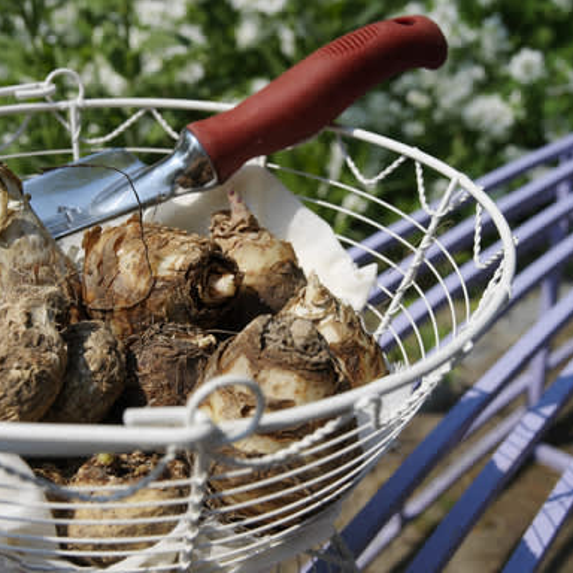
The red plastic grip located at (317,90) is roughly 3cm across.
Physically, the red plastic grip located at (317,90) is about 12cm in length.
